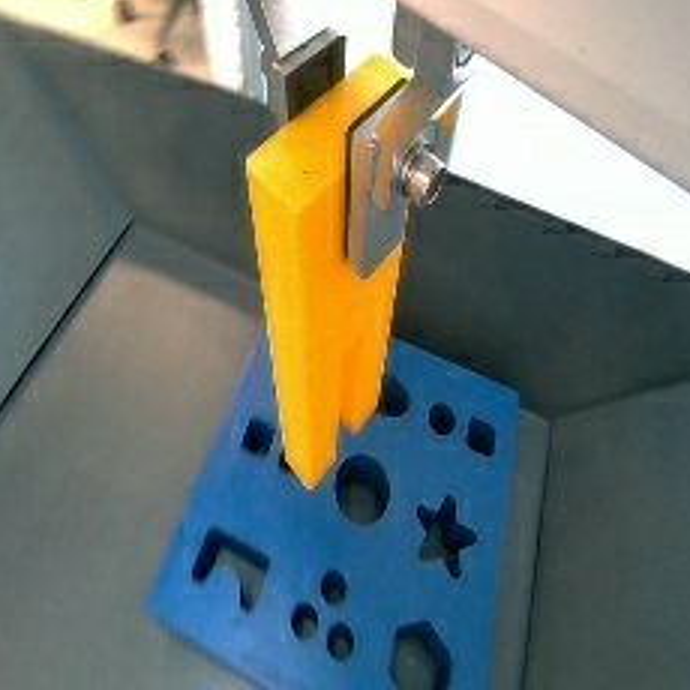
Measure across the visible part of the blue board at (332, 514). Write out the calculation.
True span ≈ 23.8 cm
Opposite edges: (190, 498), (502, 535)
Span in the image = √((502 − 190)² + (535 − 498)²) = 314 px
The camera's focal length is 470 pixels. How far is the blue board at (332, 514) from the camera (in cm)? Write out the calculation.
Distance = focal length × true span ÷ span in the image = 470 × 23.8 ÷ 314 = 35.6 cm
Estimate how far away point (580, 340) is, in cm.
39.4
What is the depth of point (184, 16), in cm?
201.7
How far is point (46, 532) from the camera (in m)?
0.394
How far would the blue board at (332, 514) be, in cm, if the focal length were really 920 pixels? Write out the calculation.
Distance = focal length × true span ÷ span in the image = 920 × 23.8 ÷ 314 = 69.7 cm
